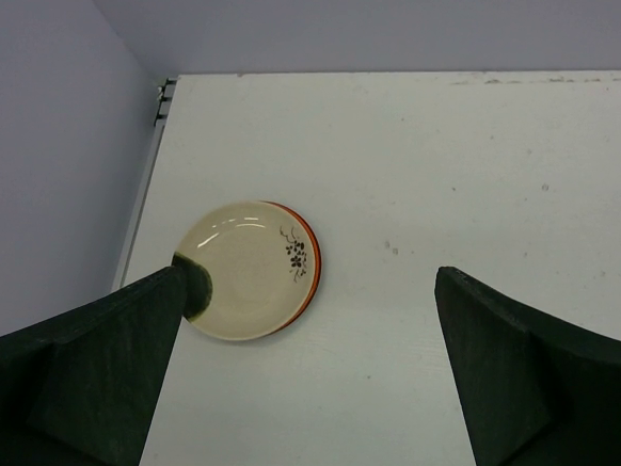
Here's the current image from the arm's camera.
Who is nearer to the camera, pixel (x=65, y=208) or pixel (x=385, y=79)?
pixel (x=65, y=208)
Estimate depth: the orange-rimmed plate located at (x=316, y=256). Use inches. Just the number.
17.1
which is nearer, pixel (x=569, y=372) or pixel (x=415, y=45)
pixel (x=569, y=372)
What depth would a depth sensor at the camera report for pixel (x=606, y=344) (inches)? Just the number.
3.0
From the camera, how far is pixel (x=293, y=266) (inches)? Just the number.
17.3
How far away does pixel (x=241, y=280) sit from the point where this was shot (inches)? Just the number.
17.5
